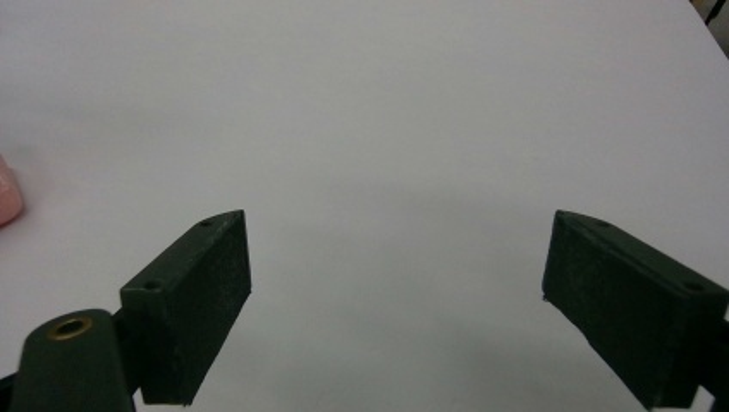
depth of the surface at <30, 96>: 230 mm.
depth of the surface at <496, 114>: 199 mm.
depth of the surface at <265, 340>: 121 mm.
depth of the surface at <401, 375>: 112 mm.
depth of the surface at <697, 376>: 63 mm.
